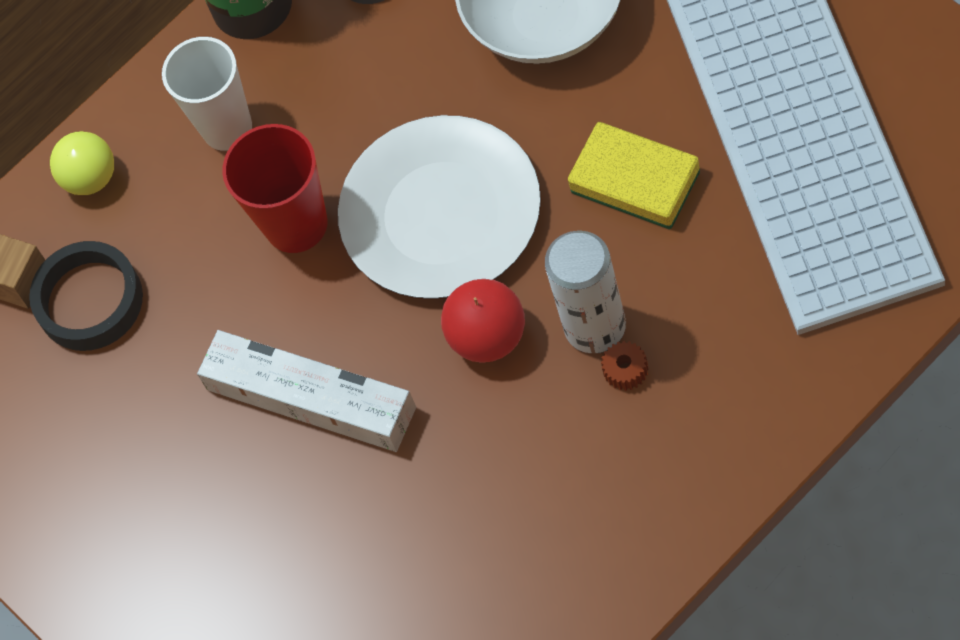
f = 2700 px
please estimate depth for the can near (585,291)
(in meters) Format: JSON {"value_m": 2.18}
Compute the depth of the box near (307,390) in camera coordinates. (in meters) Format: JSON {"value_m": 2.28}
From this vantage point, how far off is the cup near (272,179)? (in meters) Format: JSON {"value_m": 2.37}
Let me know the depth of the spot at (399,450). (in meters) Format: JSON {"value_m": 2.28}
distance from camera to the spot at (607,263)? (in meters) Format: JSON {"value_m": 2.18}
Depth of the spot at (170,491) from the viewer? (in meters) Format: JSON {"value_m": 2.30}
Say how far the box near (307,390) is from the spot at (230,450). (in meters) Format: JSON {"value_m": 0.09}
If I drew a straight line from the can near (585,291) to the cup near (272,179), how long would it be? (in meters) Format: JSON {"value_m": 0.34}
